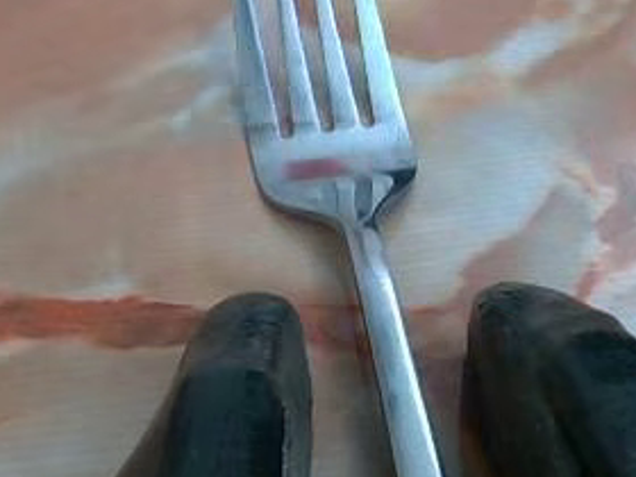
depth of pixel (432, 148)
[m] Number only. 0.132
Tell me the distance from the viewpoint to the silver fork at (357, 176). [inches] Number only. 5.0
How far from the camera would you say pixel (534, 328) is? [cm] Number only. 9.3
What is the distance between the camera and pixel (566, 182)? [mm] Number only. 126
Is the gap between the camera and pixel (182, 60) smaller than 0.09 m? no
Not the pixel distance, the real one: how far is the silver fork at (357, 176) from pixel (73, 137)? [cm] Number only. 4.5
